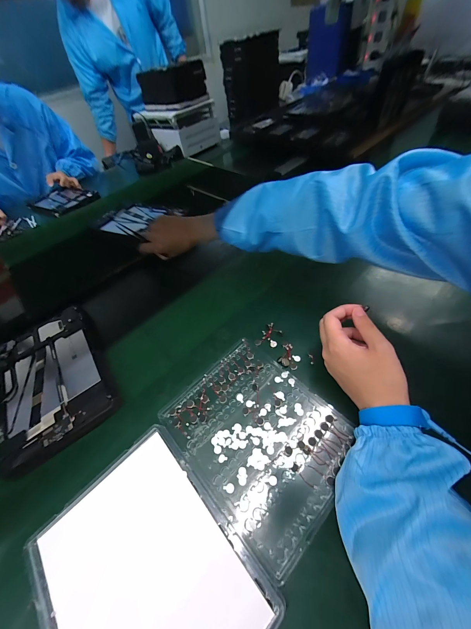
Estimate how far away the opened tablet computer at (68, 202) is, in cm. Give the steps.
Edge pixels: (29, 205), (99, 196)
Real size ≈ 25.2 cm
Size in pixels = √((99 − 29)² + (205 − 196)²) = 71 px
Focal length ≈ 230 px
Distance = focal length × real size ÷ size in pixels = 230 × 25.2 ÷ 71 = 81.6 cm
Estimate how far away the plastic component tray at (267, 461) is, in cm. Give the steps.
Edge pixels: (177, 397), (309, 545)
Real size ≈ 25.0 cm
Size in pixels = √((309 − 177)² + (545 − 397)²) = 198 px
Distance = focal length × real size ÷ size in pixels = 230 × 25.0 ÷ 198 = 29.0 cm
